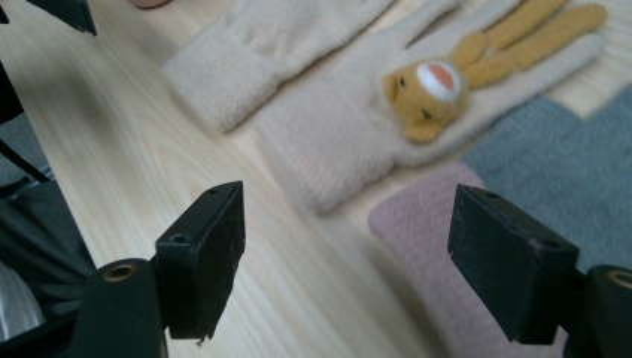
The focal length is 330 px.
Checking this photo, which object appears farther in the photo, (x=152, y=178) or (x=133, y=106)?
(x=133, y=106)

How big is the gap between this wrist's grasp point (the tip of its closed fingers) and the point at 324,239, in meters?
0.057

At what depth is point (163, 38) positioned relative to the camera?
26.7 cm

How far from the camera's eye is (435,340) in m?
0.135

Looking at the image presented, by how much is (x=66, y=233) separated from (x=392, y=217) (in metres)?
0.391

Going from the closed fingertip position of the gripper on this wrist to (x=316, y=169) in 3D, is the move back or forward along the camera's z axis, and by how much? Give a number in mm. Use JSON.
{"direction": "forward", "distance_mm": 51}

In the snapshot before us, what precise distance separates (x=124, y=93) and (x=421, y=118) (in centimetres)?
22.0

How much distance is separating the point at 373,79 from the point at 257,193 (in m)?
0.093

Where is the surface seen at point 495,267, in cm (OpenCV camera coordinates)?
(4.3, 2.1, 7.6)

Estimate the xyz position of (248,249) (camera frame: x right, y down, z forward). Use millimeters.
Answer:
(-35, 37, 170)

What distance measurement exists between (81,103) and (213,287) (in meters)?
0.254

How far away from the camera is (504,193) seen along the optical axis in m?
0.143

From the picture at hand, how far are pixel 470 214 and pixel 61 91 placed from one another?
0.316m

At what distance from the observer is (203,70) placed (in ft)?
0.693

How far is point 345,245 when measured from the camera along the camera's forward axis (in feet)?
0.528

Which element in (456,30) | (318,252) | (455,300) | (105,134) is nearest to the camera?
(455,300)

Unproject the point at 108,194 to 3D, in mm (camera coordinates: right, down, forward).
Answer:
(-133, 10, 206)

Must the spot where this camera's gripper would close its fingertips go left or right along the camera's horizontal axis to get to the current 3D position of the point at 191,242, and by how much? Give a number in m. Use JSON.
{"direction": "left", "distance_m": 0.034}

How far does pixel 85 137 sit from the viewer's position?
23.4cm

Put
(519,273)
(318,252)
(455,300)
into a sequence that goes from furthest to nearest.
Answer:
(318,252) > (455,300) > (519,273)

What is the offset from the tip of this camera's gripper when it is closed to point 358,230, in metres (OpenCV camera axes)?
(0.013, 0.019, 0.050)

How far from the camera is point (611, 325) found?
5.1 centimetres

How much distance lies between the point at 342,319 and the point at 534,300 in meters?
0.095

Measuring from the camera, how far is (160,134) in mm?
220

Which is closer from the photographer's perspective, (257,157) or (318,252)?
(318,252)

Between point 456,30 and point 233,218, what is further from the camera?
point 456,30

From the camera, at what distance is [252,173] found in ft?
0.625
